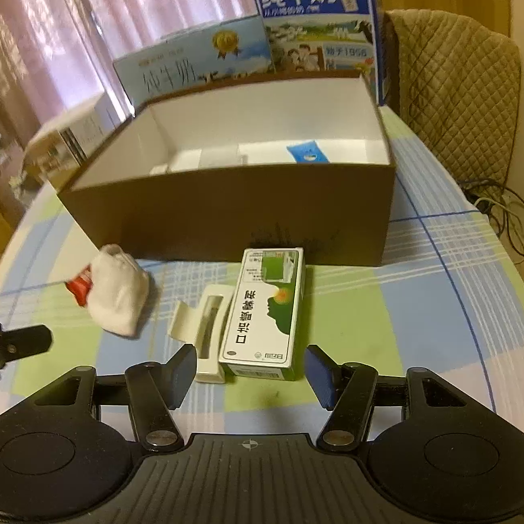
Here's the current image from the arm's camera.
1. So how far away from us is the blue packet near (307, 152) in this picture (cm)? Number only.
39.2
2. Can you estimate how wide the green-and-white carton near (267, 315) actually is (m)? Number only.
0.055
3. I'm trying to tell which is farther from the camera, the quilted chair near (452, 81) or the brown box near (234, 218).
quilted chair
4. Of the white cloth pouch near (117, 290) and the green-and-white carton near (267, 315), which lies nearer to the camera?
green-and-white carton
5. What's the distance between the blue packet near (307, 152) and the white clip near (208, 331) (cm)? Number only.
28.9
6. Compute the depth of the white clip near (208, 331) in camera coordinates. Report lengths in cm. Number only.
24.5
